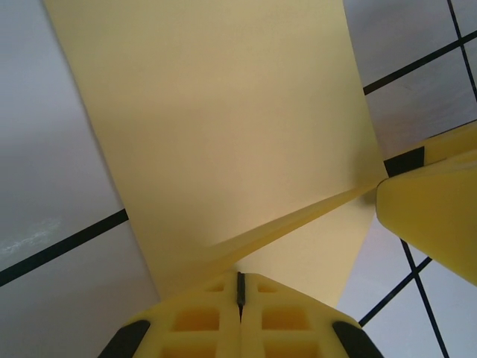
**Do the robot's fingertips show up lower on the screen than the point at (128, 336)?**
No.

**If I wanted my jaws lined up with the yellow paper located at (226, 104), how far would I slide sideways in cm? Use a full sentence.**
The sideways correction needed to align the end effector with the yellow paper located at (226, 104) is 0.6 cm left.

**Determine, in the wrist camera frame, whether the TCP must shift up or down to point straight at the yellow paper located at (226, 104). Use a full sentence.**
In this camera frame, the fingers aim at the yellow paper located at (226, 104) once they move up.

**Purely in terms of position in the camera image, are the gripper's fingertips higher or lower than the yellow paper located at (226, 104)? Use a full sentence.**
In the camera image, the gripper's fingertips appear lower than the yellow paper located at (226, 104).

